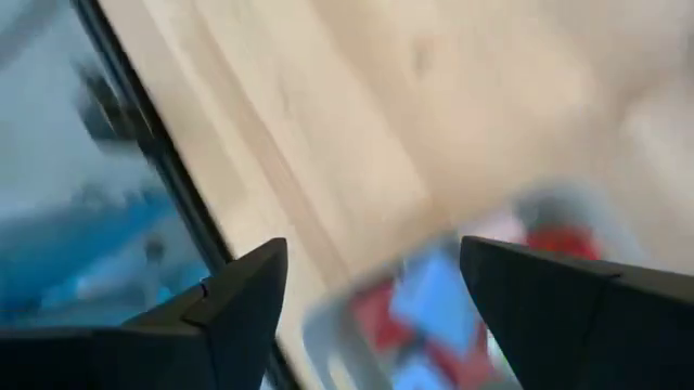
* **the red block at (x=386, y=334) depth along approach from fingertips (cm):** 14
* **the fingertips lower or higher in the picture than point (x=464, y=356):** higher
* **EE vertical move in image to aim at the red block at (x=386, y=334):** down
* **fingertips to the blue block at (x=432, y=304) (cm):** right by 5 / down by 9 / forward by 10
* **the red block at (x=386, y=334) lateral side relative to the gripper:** right
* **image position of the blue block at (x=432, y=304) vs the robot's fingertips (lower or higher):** lower
